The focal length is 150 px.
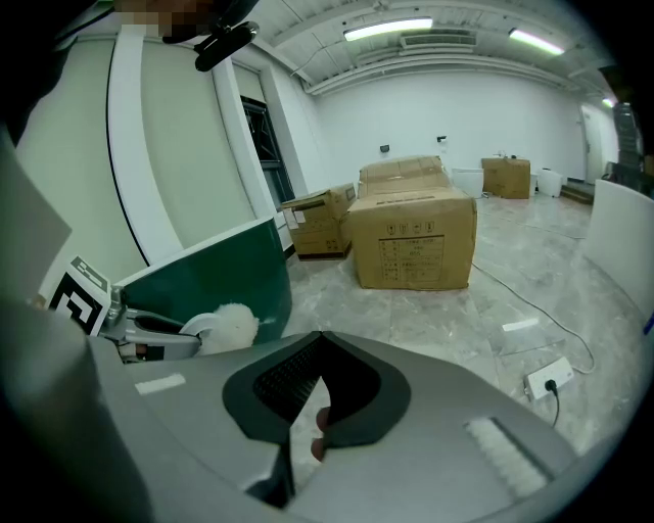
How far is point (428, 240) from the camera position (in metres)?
0.574

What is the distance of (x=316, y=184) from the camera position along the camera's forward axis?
2.175 metres

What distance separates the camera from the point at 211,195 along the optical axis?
1.015m

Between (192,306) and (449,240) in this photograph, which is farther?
(449,240)

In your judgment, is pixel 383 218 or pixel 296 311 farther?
pixel 296 311

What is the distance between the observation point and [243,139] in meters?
1.068

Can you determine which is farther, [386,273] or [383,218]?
[386,273]

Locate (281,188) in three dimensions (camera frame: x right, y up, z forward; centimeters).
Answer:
(-58.1, 102.7, 202.0)

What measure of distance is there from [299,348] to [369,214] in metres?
0.636

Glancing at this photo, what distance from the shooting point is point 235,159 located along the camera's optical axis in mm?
1175

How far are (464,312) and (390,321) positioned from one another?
0.332 meters

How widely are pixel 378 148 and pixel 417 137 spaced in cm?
75.4

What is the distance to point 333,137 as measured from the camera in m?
2.582

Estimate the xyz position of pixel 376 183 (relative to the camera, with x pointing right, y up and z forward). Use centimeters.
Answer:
(32.7, 48.4, 87.2)

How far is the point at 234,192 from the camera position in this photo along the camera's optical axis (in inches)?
47.58

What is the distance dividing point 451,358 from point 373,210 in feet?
2.065

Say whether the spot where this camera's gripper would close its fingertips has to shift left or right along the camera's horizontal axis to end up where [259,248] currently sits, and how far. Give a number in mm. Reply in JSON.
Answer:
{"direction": "left", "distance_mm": 234}

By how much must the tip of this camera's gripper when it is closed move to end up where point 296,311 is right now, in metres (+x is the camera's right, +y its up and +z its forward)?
(-0.142, -0.223, 0.744)

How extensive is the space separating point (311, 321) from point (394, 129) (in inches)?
131.76

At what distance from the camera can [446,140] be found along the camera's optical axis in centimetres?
193.9

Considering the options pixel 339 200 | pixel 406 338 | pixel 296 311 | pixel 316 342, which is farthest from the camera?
pixel 339 200

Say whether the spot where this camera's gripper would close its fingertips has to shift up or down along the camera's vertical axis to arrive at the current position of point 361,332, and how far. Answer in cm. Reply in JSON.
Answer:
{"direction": "down", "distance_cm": 24.7}

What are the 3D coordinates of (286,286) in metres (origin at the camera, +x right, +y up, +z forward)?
(-0.187, -0.125, 0.778)

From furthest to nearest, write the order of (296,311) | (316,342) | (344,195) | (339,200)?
(344,195), (339,200), (296,311), (316,342)

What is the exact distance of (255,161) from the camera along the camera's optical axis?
1.190 m

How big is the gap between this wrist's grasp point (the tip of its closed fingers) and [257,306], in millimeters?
511

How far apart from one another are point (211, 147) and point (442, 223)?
1674 mm
